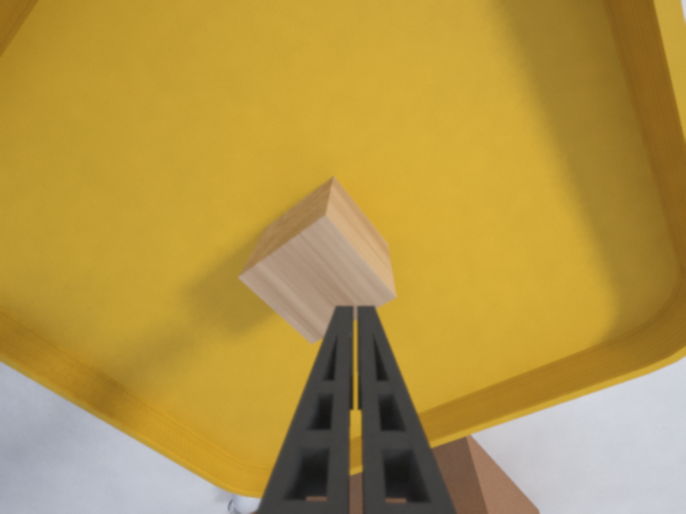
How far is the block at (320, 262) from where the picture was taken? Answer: approximately 11.5 cm
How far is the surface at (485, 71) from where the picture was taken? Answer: approximately 11.9 cm
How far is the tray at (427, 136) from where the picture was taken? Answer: approximately 13.1 cm
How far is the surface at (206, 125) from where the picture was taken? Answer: approximately 13.2 cm
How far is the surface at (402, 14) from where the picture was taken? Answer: approximately 11.2 cm
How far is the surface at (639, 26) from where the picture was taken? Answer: approximately 10.0 cm
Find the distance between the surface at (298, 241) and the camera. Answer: approximately 11.1 cm
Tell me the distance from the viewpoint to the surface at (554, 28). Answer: approximately 11.2 cm
